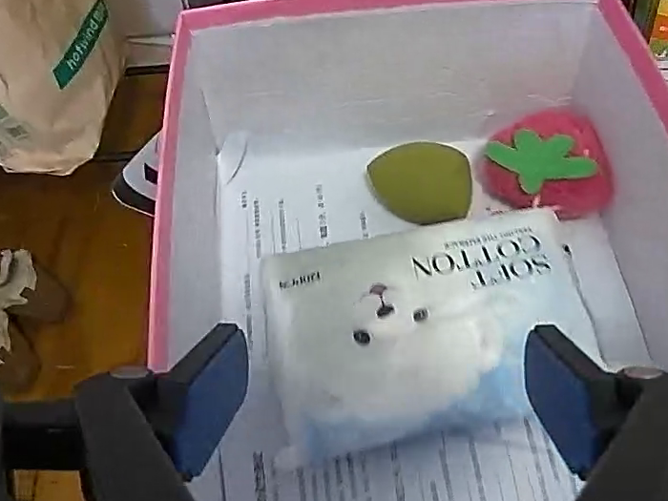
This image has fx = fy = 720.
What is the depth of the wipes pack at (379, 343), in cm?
30.1
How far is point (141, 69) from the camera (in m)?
1.385
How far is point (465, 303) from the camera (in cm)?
29.4
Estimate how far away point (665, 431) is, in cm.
8.5
